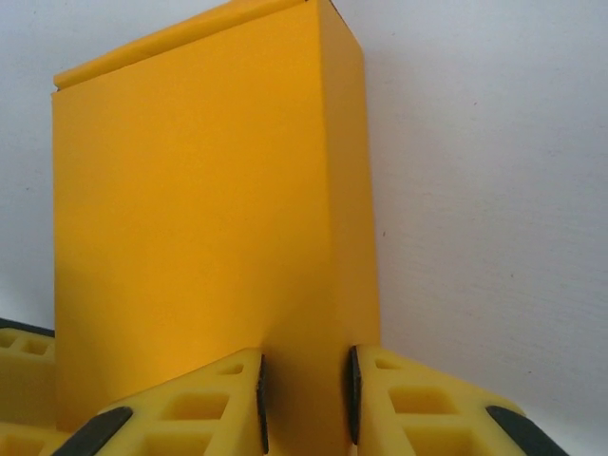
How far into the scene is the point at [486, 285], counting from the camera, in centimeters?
Approximately 10.5 centimeters.
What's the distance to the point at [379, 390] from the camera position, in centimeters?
Close to 6.9 centimeters.
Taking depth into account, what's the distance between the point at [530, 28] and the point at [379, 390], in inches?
roughly 4.1 inches
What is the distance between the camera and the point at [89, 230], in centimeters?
Somewhere near 12.0 centimeters.
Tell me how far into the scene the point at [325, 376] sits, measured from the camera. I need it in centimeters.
About 8.0 centimeters from the camera.
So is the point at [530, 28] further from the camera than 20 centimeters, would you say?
No.
